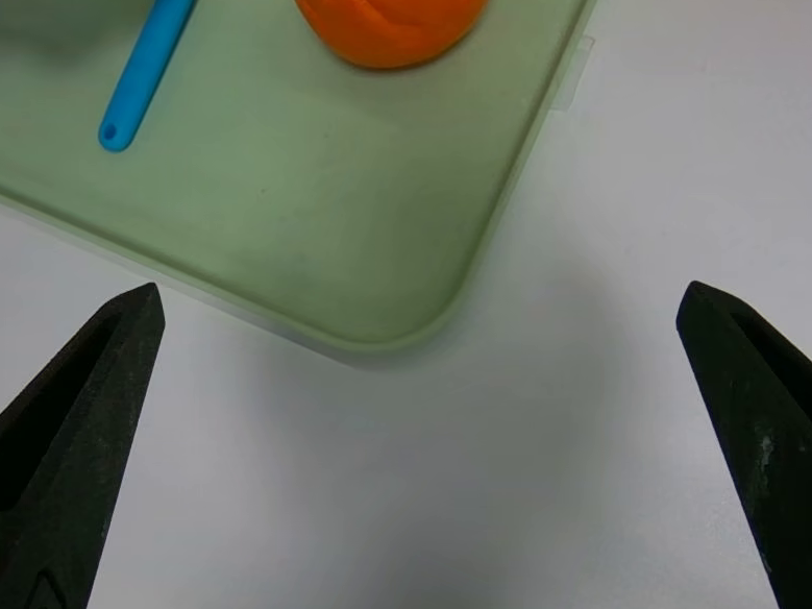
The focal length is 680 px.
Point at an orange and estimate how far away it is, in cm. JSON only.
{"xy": [389, 4], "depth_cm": 20.2}
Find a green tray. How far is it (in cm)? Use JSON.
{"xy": [305, 185], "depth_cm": 25.0}
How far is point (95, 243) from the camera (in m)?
0.263
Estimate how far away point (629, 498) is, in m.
0.206
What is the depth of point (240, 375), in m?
0.241
